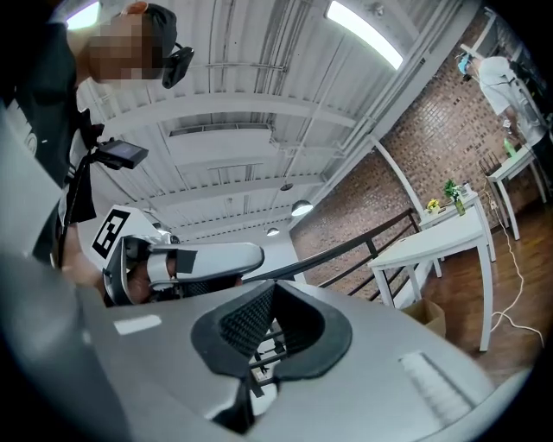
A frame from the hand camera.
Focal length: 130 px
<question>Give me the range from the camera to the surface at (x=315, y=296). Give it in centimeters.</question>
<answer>The camera is 7.8 cm from the surface at (x=315, y=296).</answer>
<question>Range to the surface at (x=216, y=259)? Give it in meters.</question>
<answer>Roughly 0.107 m from the viewpoint.</answer>
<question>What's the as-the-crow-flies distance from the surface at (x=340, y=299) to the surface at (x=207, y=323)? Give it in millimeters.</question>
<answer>Just about 77 mm.</answer>
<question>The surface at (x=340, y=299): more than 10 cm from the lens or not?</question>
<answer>nope</answer>
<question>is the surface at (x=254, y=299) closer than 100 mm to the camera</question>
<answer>yep</answer>
